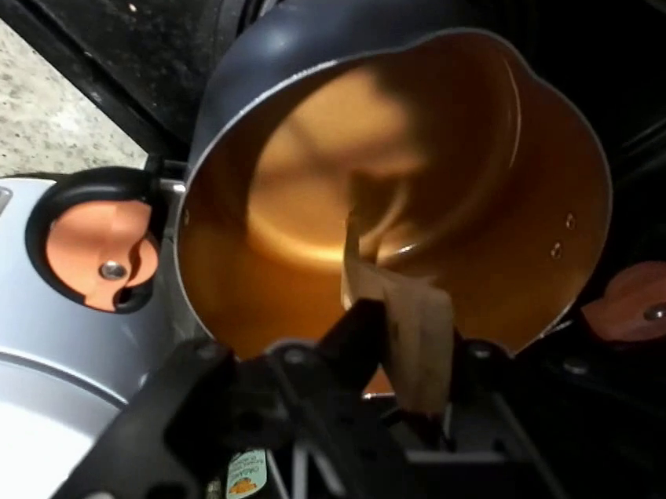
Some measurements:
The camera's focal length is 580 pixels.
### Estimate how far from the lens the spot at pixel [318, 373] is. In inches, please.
Maybe 4.6 inches.

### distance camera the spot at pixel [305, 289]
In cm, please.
Looks like 38.1 centimeters.

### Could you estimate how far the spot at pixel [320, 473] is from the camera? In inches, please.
Estimated at 3.9 inches.

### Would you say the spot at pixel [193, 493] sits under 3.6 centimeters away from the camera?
No.

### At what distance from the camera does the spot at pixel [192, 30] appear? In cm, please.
Roughly 36.4 centimeters from the viewpoint.

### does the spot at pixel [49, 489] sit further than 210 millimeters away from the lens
Yes.

